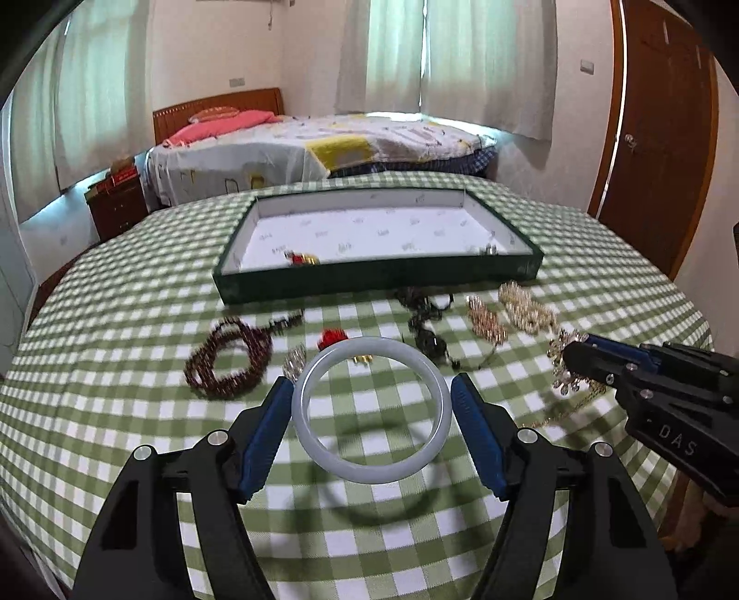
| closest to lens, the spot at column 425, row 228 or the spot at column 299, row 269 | spot at column 299, row 269 |
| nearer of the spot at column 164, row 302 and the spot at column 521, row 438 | spot at column 521, row 438 |
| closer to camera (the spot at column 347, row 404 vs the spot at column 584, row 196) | spot at column 347, row 404 |
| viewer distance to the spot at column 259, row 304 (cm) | 24 |
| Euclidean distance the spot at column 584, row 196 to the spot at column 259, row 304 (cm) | 190 |
